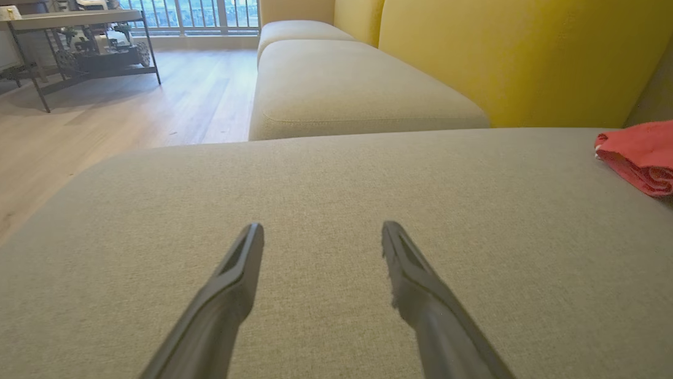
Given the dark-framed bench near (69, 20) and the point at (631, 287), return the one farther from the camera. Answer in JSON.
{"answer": "dark-framed bench near (69, 20)"}
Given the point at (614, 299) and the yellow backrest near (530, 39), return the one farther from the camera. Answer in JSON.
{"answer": "yellow backrest near (530, 39)"}
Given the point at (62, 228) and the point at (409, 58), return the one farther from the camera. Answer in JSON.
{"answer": "point at (409, 58)"}
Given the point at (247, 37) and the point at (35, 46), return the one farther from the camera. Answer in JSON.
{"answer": "point at (247, 37)"}
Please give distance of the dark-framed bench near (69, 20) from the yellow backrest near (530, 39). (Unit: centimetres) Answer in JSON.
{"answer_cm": 204.8}
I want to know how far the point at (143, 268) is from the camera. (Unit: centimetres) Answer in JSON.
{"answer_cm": 22.2}
